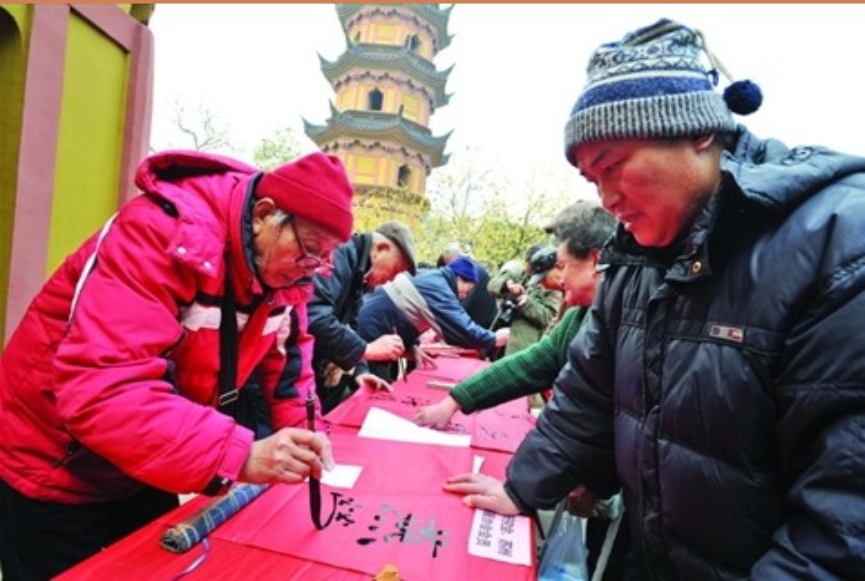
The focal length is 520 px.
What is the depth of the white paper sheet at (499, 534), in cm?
116.2
